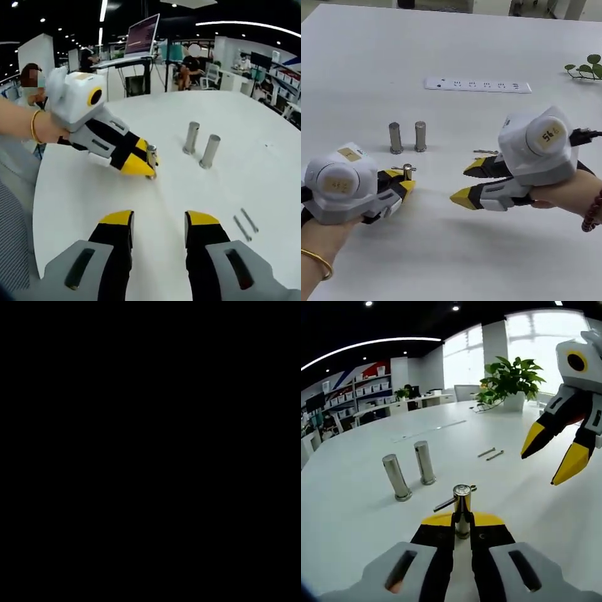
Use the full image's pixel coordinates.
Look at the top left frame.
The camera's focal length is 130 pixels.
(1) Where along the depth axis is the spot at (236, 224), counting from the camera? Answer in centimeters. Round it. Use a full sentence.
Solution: The z-distance from the camera to the spot at (236, 224) is 14 centimeters.
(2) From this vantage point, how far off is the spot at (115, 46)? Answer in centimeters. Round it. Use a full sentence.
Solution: The z-distance from the camera to the spot at (115, 46) is 367 centimeters.
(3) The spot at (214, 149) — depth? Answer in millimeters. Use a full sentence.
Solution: In camera coordinates, the spot at (214, 149) has a depth of 201 millimeters.
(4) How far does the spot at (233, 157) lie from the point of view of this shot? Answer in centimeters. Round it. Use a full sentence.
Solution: The camera is separated from the spot at (233, 157) by 25 centimeters.
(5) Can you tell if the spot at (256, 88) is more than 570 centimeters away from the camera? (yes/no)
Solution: no
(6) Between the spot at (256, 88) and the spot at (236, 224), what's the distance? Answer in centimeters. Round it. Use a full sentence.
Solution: The distance of the spot at (256, 88) from the spot at (236, 224) is about 449 centimeters.
